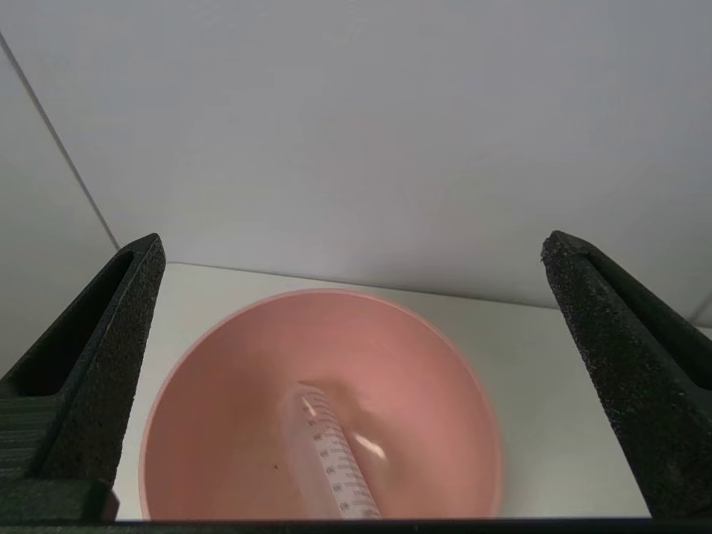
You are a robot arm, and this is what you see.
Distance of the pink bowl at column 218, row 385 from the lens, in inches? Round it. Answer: It's about 10 in away.
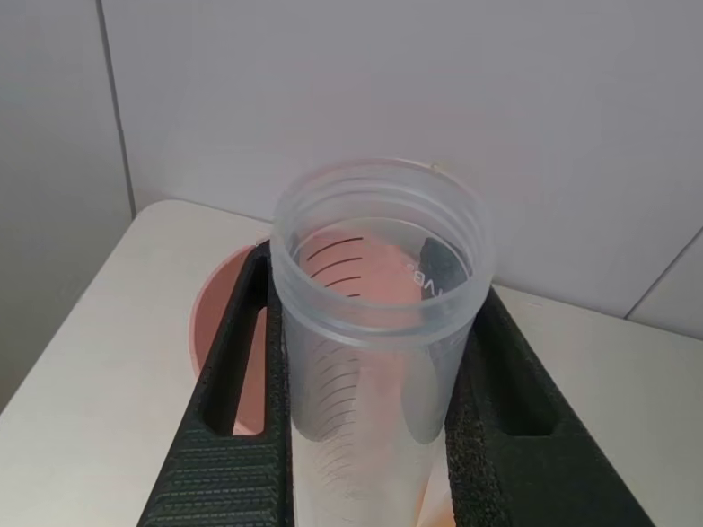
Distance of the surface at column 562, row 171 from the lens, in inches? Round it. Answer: It's about 15 in away.
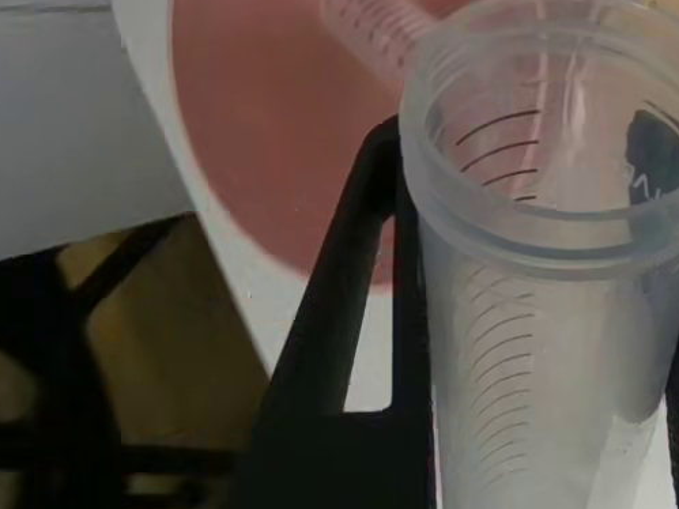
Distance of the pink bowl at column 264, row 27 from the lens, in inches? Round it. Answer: It's about 13 in away.
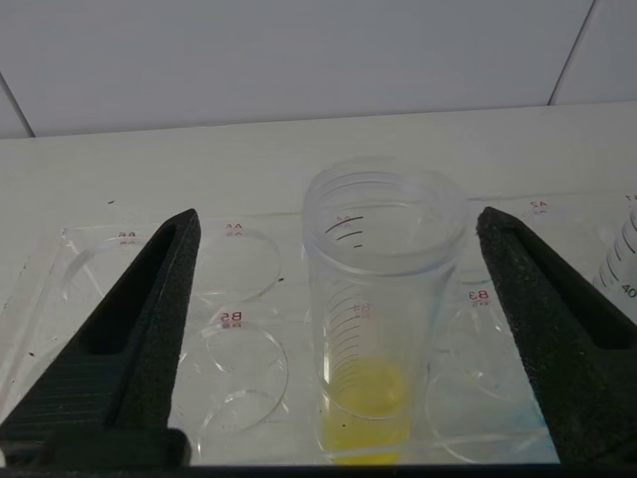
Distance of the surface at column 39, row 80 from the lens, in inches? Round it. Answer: It's about 11 in away.
